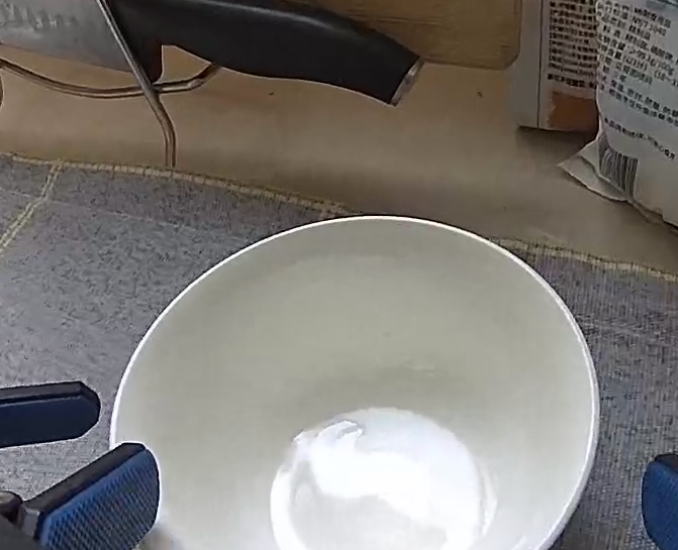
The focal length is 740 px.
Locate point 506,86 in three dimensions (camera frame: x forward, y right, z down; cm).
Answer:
(31.9, 7.3, -8.4)

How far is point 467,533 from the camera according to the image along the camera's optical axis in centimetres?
18.0

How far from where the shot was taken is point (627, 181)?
24.7 centimetres

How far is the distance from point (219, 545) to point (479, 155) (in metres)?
0.19

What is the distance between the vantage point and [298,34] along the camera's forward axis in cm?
24.4

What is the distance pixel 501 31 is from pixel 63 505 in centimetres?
20.1

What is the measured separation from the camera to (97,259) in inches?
11.54

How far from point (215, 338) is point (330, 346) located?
0.03m

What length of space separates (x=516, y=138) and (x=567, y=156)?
0.02m

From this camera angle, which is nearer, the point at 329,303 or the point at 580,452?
the point at 580,452

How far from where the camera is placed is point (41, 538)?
3.58 inches

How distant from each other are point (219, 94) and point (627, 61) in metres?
0.20

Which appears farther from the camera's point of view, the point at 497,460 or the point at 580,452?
the point at 497,460

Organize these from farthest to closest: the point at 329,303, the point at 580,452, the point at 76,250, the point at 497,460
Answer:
1. the point at 76,250
2. the point at 329,303
3. the point at 497,460
4. the point at 580,452

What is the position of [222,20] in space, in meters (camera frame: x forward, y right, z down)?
(0.254, -0.042, -0.090)

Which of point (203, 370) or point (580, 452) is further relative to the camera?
point (203, 370)

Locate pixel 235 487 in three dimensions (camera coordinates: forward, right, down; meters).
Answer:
(0.187, -0.027, 0.055)

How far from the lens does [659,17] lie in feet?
0.68

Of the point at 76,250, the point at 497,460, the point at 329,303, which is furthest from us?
the point at 76,250

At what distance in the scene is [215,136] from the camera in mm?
331

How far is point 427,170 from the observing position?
0.954 ft

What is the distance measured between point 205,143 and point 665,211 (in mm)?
196

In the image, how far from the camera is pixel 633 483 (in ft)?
0.62
